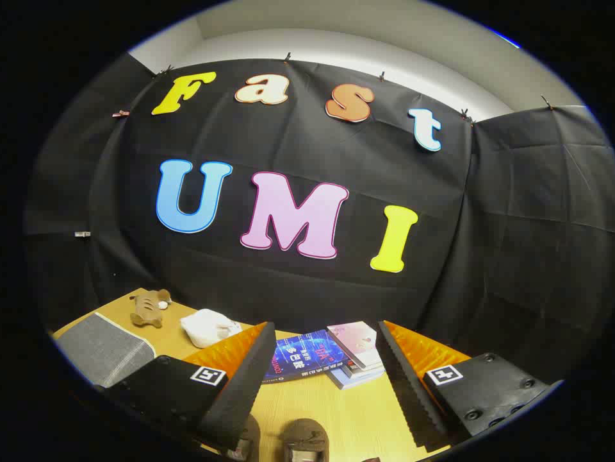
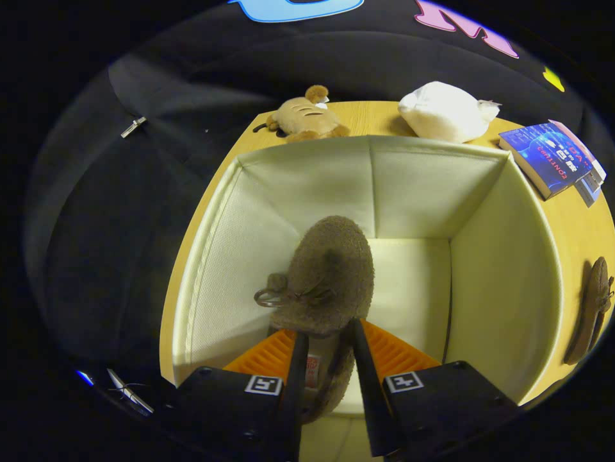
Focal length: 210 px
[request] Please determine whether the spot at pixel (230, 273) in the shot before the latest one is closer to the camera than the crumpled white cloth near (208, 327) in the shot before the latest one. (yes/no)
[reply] No
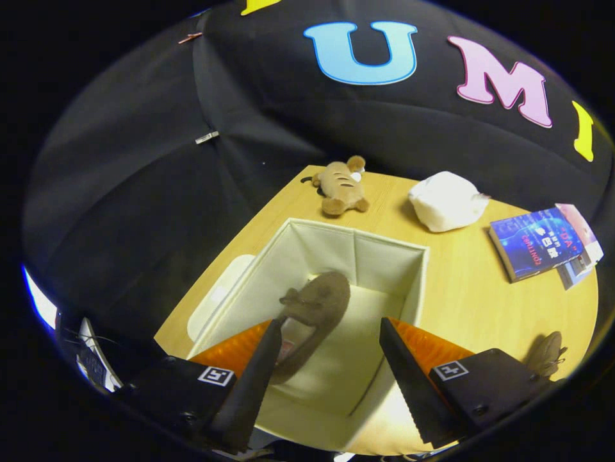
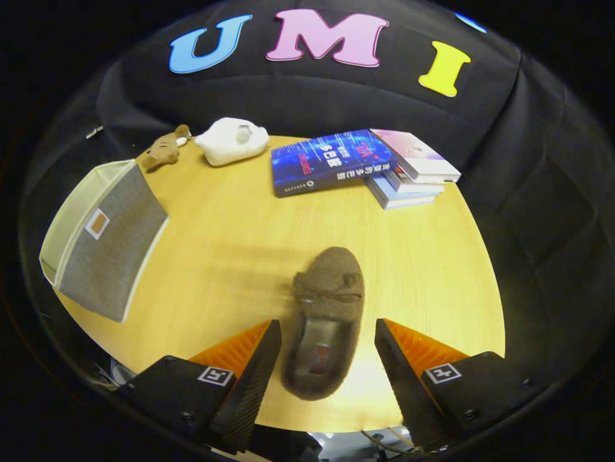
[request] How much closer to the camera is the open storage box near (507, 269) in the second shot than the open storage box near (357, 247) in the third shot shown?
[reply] 0.166 meters
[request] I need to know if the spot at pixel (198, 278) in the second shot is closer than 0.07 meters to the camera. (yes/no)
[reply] No
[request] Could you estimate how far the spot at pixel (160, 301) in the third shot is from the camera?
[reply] Around 0.654 meters
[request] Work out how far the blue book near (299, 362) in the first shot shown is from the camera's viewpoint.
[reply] Around 0.445 meters
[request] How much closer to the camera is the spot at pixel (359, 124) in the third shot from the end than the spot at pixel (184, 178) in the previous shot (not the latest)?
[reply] 0.308 meters
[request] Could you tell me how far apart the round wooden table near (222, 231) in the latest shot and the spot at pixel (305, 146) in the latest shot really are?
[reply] Around 0.304 meters
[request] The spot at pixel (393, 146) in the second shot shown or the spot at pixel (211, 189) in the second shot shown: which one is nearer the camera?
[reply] The spot at pixel (393, 146) in the second shot shown
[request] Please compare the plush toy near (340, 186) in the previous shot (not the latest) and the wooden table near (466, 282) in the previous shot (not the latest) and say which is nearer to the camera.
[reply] The wooden table
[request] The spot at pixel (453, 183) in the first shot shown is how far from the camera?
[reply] Around 0.782 meters
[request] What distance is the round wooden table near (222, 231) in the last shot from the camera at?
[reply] Around 0.374 meters
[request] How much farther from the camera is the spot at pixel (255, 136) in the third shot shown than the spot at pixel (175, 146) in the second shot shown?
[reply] 0.175 meters
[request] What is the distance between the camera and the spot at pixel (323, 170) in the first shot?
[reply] Around 0.746 meters
